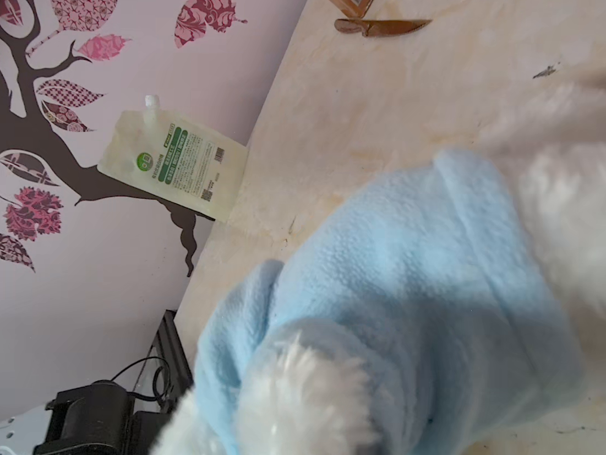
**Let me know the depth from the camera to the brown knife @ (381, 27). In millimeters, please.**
427

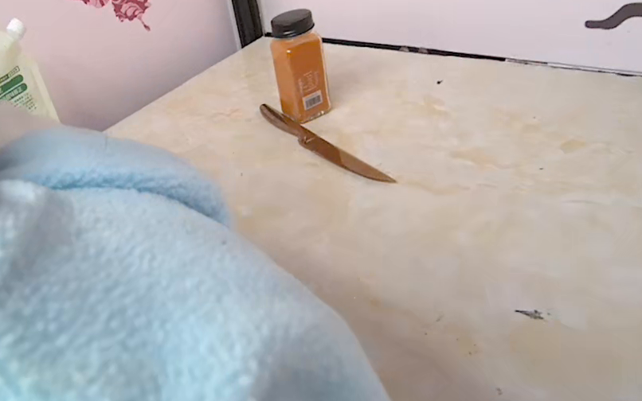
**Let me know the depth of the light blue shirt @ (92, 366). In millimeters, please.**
57

